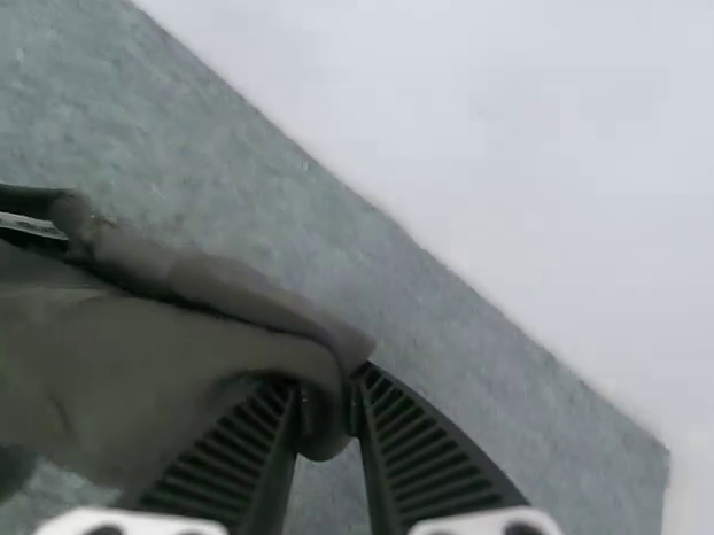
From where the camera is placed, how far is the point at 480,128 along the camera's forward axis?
13.48 inches

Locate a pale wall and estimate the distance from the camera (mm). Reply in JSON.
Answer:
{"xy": [507, 131], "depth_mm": 337}

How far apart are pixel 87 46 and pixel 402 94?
205mm

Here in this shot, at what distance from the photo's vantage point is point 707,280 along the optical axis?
363mm

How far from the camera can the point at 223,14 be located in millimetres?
361

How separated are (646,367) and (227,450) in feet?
1.517

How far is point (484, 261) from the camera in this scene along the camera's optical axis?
1.406 ft

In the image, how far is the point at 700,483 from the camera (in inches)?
21.56

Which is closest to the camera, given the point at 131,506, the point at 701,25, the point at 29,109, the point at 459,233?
the point at 131,506

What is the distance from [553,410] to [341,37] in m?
0.358

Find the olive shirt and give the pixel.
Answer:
(140, 348)

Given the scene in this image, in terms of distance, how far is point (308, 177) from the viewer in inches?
15.70

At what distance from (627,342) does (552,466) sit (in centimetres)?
12.4

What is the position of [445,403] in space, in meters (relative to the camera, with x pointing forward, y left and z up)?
(0.402, -0.069, -0.106)

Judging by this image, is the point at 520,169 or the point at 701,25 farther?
the point at 520,169

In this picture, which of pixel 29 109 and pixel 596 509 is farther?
pixel 596 509

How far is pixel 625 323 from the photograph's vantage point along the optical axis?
42.3cm

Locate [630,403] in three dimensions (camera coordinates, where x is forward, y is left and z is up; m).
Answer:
(0.502, -0.268, -0.133)

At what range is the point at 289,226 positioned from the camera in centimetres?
37.6
